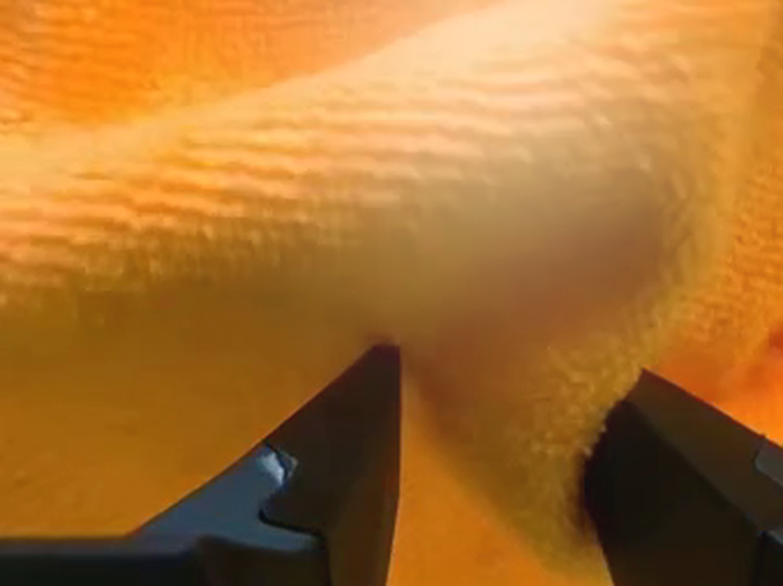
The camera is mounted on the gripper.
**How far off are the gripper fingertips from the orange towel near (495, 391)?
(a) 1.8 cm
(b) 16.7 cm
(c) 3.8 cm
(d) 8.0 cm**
(a)

